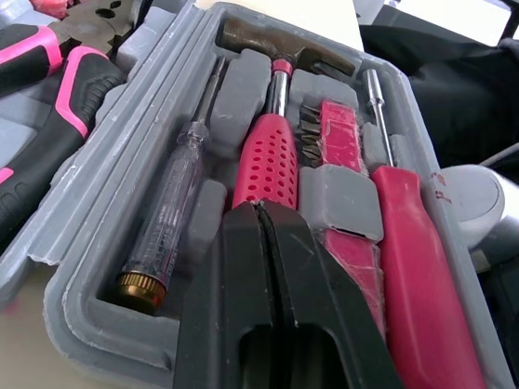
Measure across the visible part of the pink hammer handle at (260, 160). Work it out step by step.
Real size ≈ 2.1 cm
Opposite edges: (239, 160), (296, 161)
Size in pixels = √((296 - 239)² + (161 - 160)²) = 57 px
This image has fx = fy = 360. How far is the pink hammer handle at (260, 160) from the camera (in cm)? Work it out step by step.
Distance = focal length × real size / size in pixels = 360 × 2.1 / 57 = 13.3 cm
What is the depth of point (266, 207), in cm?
9.2
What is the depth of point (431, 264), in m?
0.109
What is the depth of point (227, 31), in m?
0.184
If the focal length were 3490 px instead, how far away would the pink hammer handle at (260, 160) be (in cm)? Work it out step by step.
Distance = focal length × real size / size in pixels = 3490 × 2.1 / 57 = 128.6 cm
